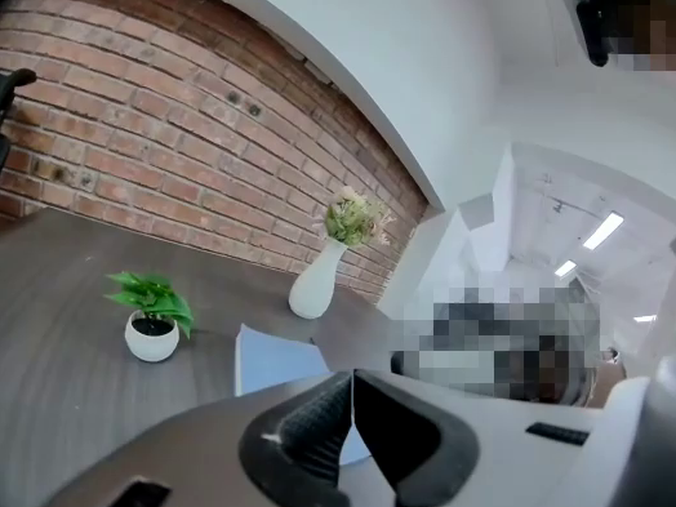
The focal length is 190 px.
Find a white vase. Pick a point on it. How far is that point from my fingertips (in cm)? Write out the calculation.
Where the fingertips would meet: pixel (363, 368), depth: about 11.0 cm
White vase: pixel (312, 290), depth: about 45.9 cm
Forward = object depth - fingertip depth = 45.9 - 11.0 = 34.9 cm
Right of the fingertips: about -9.8 cm
Down from the fingertips: about -2.5 cm
Straight-line distance = sqrt(forward^2 + right^2 + down^2) = sqrt(34.9^2 + (-9.8)^2 + (-2.5)^2) = 36.3 cm
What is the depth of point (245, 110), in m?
0.418
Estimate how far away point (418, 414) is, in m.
0.060
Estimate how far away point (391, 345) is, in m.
0.569
